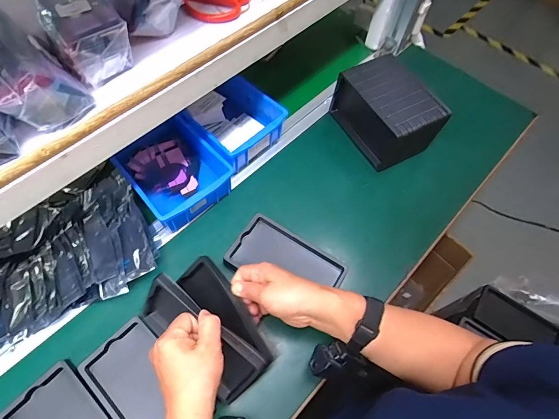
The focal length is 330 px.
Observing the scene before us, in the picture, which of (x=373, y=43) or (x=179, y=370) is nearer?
(x=179, y=370)

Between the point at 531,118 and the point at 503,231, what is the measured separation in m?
0.342

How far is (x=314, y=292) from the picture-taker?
1.248ft

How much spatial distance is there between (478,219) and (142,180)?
863mm

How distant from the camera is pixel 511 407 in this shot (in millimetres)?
248

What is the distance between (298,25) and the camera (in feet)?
1.541

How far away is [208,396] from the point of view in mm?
311

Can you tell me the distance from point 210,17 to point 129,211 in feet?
0.907

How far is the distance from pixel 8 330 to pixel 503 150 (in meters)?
0.972

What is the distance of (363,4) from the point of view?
0.717 meters

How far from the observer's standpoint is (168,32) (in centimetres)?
37.7

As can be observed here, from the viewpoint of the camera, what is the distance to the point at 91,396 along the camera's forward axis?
39.1cm

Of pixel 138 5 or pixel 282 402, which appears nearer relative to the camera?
pixel 138 5

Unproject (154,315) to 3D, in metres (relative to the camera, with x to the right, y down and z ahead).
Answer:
(-0.167, 0.141, 0.435)

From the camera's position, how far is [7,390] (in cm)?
40.3

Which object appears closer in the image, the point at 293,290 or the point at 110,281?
the point at 293,290

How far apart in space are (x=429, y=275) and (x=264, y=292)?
93.9 cm

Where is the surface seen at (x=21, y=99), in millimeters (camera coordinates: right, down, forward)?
(-209, -89, 264)

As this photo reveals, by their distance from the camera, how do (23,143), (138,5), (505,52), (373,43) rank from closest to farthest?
1. (23,143)
2. (138,5)
3. (373,43)
4. (505,52)

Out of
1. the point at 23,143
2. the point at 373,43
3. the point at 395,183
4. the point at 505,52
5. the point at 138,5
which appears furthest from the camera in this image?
the point at 505,52

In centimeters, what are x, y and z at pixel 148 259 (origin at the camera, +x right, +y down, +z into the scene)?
(-17.8, 6.8, 44.2)

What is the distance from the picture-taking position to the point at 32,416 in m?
0.388

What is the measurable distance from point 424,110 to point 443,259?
67.3 centimetres
